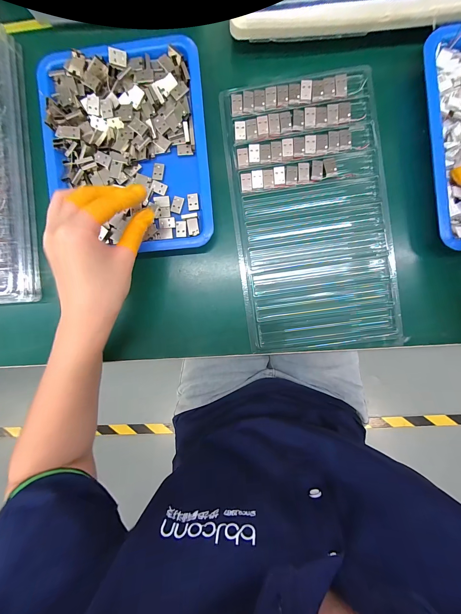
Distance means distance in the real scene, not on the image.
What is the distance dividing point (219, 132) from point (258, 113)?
4.6 centimetres

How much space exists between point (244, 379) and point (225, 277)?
0.234 meters

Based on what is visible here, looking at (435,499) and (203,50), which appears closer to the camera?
(435,499)

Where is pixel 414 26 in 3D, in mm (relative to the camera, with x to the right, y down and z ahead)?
(181, -276, 247)

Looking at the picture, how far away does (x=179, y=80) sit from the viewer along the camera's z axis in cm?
26.3

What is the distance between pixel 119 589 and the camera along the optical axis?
16.3 centimetres

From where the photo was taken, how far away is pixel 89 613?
15.3 centimetres

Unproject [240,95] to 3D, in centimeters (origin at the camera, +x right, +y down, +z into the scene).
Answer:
(1.1, -22.8, 27.1)

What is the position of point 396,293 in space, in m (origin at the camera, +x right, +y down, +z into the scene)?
(0.181, -0.014, 0.274)

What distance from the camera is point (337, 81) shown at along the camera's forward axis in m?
0.267

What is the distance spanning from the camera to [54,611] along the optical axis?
0.154 metres

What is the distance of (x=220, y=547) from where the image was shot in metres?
0.186

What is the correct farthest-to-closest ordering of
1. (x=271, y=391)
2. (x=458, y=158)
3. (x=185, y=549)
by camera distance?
(x=271, y=391), (x=458, y=158), (x=185, y=549)

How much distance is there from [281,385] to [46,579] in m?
0.351

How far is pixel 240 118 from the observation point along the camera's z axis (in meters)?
0.273

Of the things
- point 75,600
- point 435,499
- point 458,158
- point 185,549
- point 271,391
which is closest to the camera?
point 75,600

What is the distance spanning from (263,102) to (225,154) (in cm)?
6.6

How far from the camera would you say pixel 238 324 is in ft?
0.961

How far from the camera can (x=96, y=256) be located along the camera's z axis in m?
0.201

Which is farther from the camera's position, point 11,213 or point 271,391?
point 271,391

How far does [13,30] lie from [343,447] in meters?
0.588

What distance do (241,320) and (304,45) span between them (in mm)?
318

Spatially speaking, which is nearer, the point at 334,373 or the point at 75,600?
the point at 75,600
